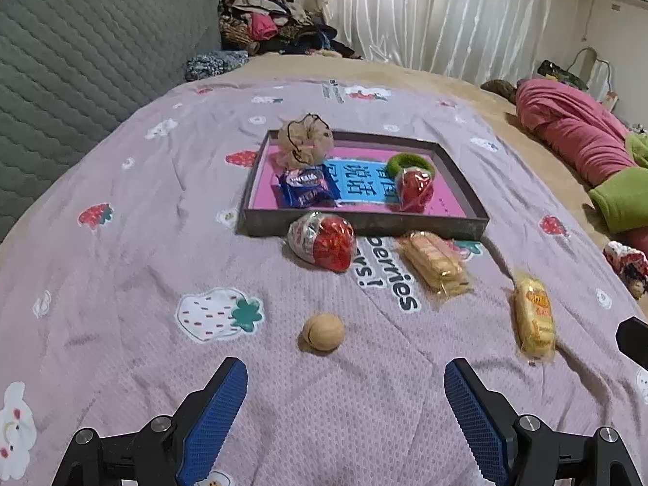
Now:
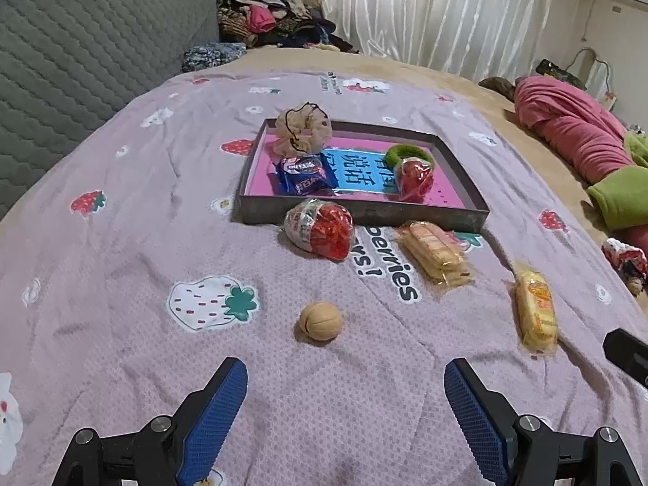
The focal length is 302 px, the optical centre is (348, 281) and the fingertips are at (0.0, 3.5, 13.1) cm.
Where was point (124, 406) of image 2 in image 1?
[135, 415]
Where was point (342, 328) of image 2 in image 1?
[344, 338]
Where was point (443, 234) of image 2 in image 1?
[443, 243]
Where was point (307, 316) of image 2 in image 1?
[310, 327]
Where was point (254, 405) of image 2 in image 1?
[260, 413]
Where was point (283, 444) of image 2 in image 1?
[287, 449]
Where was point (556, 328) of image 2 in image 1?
[554, 334]
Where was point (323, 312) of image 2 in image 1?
[326, 323]
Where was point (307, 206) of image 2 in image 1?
[309, 219]
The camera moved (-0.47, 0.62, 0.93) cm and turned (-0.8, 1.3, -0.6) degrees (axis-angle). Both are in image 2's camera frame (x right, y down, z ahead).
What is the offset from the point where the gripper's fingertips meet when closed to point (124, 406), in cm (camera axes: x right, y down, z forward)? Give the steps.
Same point in image 1: (135, 415)
Lens distortion: too large to triangulate
Depth ≈ 15.8 cm
Right of the camera ≈ -16.2 cm
Down from the camera ≈ 9.0 cm
From the fingertips = (right, down, depth) - fingertips = (-16.2, 9.0, 15.8) - (0.0, 3.5, 13.1) = (-16.2, 5.5, 2.7) cm
Between the fingers? no
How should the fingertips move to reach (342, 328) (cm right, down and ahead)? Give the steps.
Same point in image 1: (344, 338)
Lens distortion: small
With the camera's turn undone = (344, 338) rotated by (0.8, -1.3, 0.6) degrees = (337, 334)
Disparity in y = 334 - 328 = 6 px, too small to triangulate
Depth ≈ 24.2 cm
Right of the camera = (x - centre x) × depth / focal length = (342 - 348) × 24.2 / 302 = -0.5 cm
Down from the camera = (y - centre y) × depth / focal length = (328 - 281) × 24.2 / 302 = 3.8 cm
From the fingertips = (right, down, depth) - fingertips = (-0.5, 3.8, 24.2) - (0.0, 3.5, 13.1) = (-0.5, 0.3, 11.1) cm
Between the fingers? no
